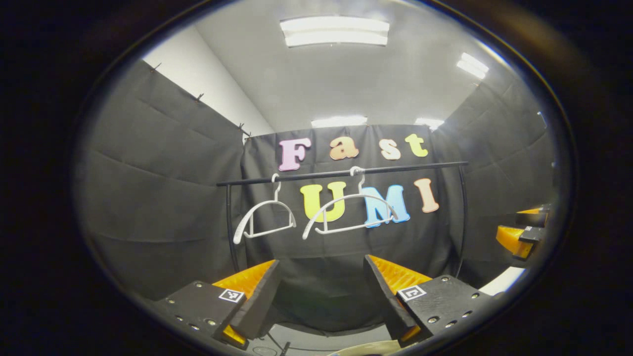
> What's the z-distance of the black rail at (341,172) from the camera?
About 52 centimetres.
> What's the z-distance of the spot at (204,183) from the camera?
About 93 centimetres.
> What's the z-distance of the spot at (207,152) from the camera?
About 99 centimetres.
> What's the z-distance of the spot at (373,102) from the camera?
About 238 centimetres.
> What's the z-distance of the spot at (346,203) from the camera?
About 111 centimetres.
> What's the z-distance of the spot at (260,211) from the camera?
About 116 centimetres.
